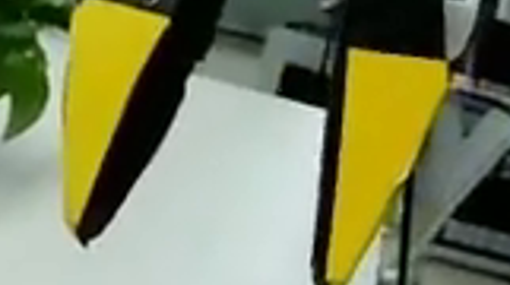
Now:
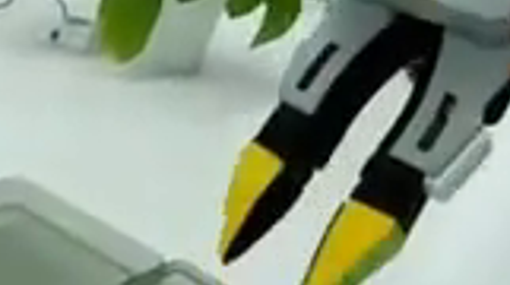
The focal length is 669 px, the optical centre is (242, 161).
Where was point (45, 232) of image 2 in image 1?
out of view
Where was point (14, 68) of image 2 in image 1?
out of view
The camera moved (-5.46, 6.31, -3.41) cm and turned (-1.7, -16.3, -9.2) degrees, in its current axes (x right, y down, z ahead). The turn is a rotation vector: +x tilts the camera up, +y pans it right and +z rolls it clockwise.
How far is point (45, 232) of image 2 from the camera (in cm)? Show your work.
Match in image 1: out of view, so can't triangulate
Estimated depth ≈ 34.2 cm
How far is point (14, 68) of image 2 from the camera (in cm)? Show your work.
Match in image 1: out of view, so can't triangulate
Estimated depth ≈ 63.6 cm
